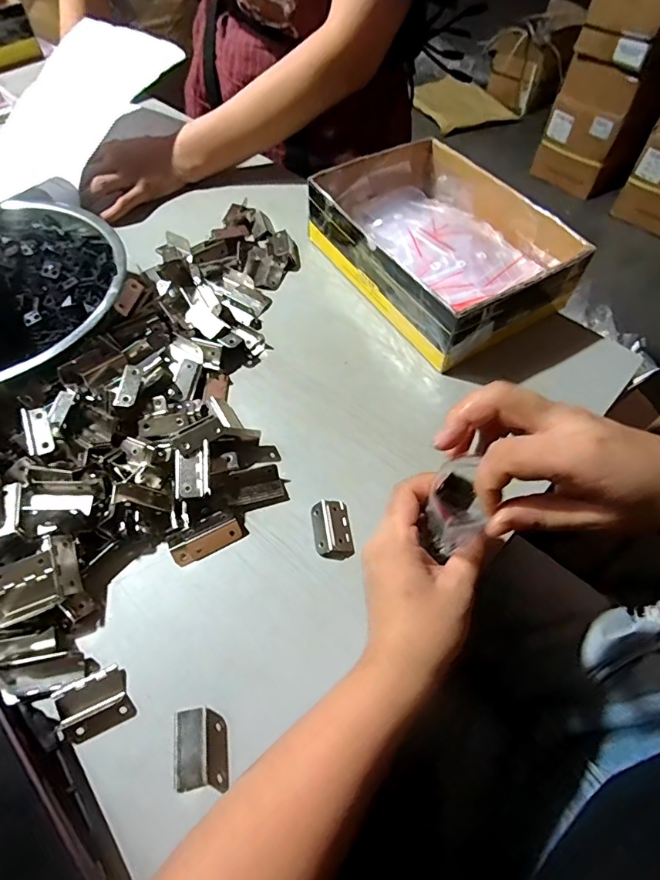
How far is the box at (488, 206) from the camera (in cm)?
50.4
